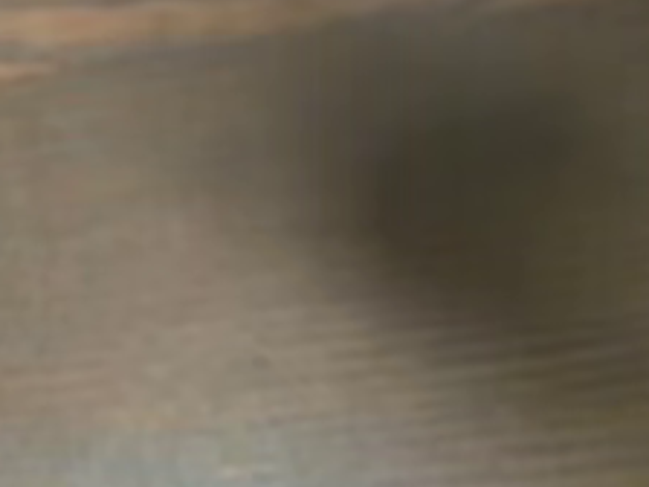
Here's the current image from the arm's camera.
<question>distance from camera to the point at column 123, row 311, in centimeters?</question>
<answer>28.0 centimeters from the camera.</answer>
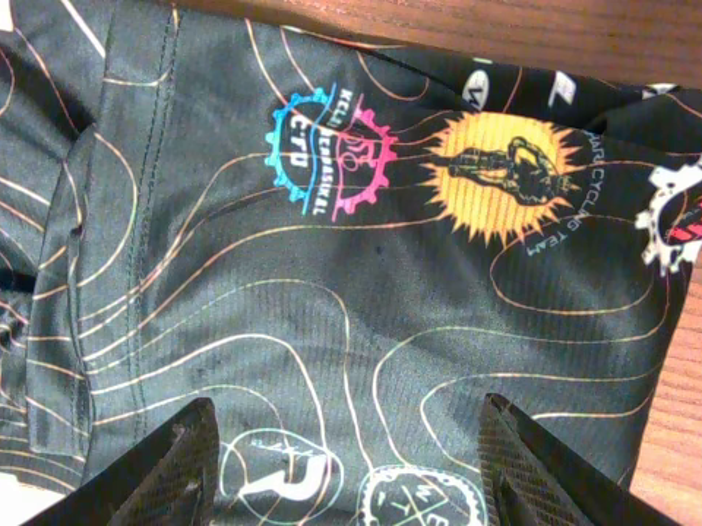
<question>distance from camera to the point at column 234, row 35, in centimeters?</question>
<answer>13.9 centimeters from the camera.</answer>
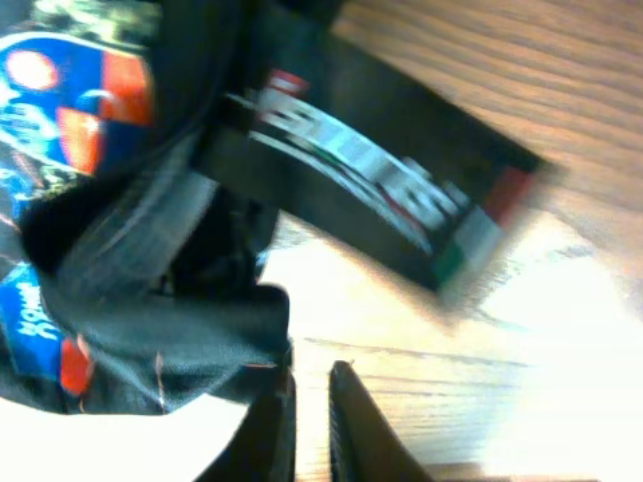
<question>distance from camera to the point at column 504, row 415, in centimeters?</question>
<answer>24.3 centimeters from the camera.</answer>
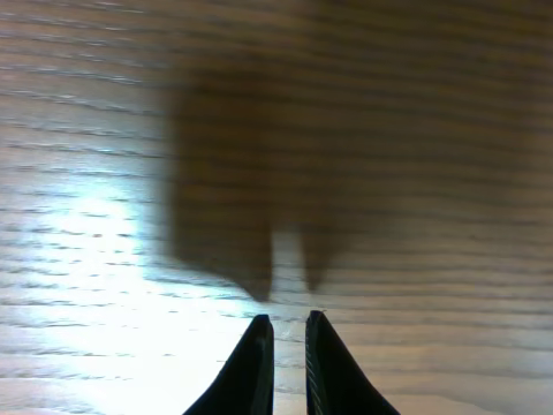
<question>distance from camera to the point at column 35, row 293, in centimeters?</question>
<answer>9.9 centimeters from the camera.</answer>
